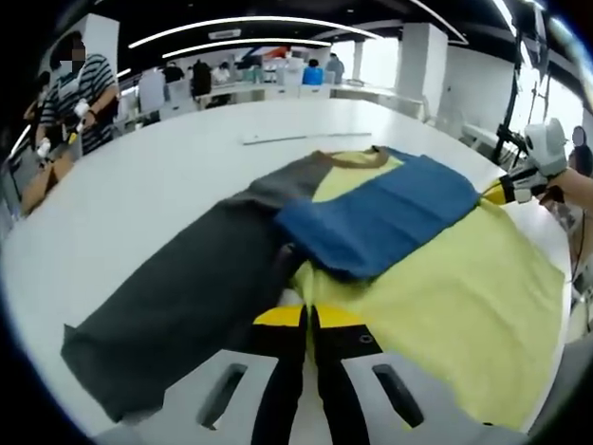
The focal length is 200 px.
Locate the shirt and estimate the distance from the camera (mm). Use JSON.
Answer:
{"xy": [451, 281], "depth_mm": 131}

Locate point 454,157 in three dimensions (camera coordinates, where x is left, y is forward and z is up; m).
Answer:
(-0.382, 0.361, 0.158)

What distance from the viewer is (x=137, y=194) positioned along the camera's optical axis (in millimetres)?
237

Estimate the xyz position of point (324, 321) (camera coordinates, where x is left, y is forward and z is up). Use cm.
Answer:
(-1.4, 9.5, -5.1)

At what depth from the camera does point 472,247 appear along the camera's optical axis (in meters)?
0.157

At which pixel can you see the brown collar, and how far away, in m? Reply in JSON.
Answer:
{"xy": [357, 158], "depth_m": 0.285}

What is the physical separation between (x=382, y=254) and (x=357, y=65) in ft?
19.309

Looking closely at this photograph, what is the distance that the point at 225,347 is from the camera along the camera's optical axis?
0.103 m

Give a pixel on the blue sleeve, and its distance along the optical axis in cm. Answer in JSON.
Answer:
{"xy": [384, 220], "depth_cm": 18.0}

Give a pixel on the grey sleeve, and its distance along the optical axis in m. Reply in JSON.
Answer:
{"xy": [176, 309], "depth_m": 0.114}

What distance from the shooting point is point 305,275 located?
14.3 cm

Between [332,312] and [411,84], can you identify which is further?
[411,84]

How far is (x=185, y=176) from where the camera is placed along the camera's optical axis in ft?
0.879

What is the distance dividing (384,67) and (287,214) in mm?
5241

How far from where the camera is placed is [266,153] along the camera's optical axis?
1.039ft

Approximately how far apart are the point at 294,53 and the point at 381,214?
5709mm

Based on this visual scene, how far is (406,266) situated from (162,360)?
0.643 feet

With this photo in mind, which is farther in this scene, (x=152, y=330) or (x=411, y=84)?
(x=411, y=84)

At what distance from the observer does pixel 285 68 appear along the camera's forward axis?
1.787 m

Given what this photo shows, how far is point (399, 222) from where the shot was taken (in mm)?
178

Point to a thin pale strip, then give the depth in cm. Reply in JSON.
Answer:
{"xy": [289, 139], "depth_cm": 37.0}

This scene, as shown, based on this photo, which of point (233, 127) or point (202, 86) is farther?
point (202, 86)
